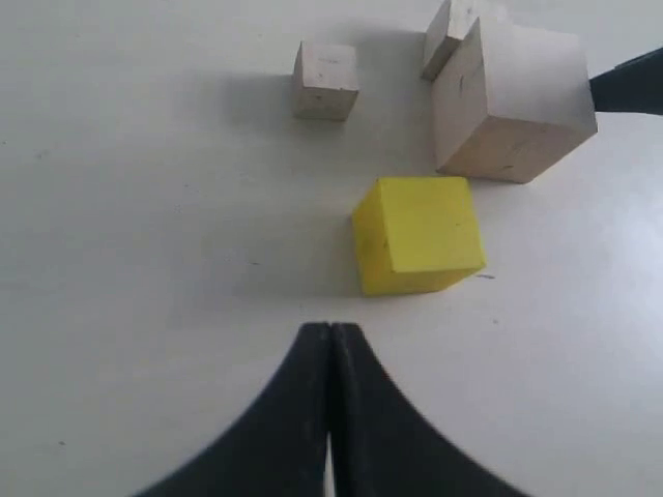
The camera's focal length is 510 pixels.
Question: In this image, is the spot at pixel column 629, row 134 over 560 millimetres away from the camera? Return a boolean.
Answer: False

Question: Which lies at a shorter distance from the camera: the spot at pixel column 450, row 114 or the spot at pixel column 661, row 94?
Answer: The spot at pixel column 661, row 94, by the look of it.

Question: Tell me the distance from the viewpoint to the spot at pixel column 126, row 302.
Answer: Its depth is about 304 millimetres.

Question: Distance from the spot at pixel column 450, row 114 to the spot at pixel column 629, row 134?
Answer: My estimate is 185 millimetres.

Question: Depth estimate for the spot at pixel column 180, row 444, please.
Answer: The spot at pixel column 180, row 444 sits about 284 millimetres away.

